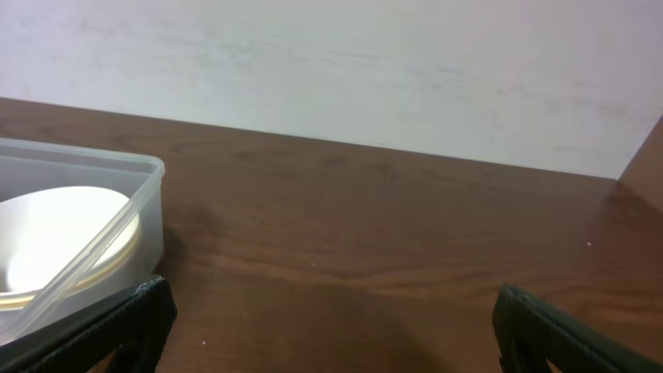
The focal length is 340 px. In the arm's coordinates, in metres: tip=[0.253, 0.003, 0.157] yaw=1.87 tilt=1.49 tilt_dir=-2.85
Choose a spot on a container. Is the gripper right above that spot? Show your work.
Container: at (39, 166)
Spot straight below the gripper: below the picture
Gap right in the picture ~ -0.247 m
Gap up in the picture ~ 0.190 m
Picture right, in the arm's axes = (cos(yaw), sin(yaw)) = (cos(1.87), sin(1.87)) = (-0.295, 0.956)
Picture up, in the arm's axes = (-sin(yaw), cos(yaw)) = (-0.956, -0.295)
Move = gap right * picture right + gap up * picture up = -0.247 * (-0.295, 0.956) + 0.190 * (-0.956, -0.295) = (-0.109, -0.292) m
Target = tip + move = (0.253, 0.003) + (-0.109, -0.292) = (0.144, -0.289) m
Length of the move = sqrt((-0.109)**2 + (-0.292)**2) = 0.312 m
Lined up (within 0.02 m)? 0.312 >= 0.02, so no
